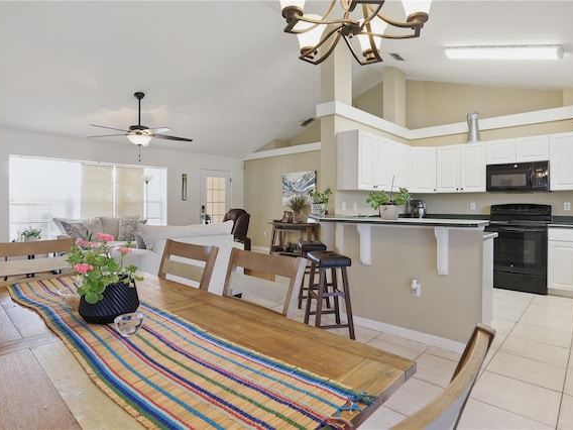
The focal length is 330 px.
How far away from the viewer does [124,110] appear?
560 centimetres

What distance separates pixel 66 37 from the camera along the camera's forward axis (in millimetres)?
3889

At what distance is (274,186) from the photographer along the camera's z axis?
8130 mm

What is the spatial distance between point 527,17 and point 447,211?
3.37 metres

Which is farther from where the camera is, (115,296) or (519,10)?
(519,10)

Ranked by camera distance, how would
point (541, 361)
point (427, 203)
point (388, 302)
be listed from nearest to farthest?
1. point (541, 361)
2. point (388, 302)
3. point (427, 203)

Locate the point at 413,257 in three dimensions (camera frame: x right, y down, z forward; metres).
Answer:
(1.13, 0.38, 2.88)

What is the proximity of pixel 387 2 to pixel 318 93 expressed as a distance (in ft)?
11.6

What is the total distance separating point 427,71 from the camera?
5138mm

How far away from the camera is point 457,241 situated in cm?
264

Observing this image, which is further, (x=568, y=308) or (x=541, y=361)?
(x=568, y=308)

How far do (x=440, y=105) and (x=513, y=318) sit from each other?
3903mm

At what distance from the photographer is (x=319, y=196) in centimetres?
425

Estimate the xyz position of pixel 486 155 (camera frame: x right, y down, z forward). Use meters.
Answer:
(3.06, -0.90, 4.89)

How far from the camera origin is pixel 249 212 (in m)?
8.75

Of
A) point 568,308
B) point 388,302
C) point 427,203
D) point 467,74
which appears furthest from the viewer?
point 427,203

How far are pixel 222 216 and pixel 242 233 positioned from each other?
195 cm

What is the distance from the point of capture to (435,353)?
2.56 meters

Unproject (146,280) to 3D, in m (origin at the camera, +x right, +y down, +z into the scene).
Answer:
(-0.77, 0.36, 1.84)

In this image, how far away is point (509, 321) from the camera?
3.22 meters

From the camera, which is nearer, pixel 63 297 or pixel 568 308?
pixel 63 297

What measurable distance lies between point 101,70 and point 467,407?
542 centimetres

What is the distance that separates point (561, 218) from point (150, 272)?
5420mm
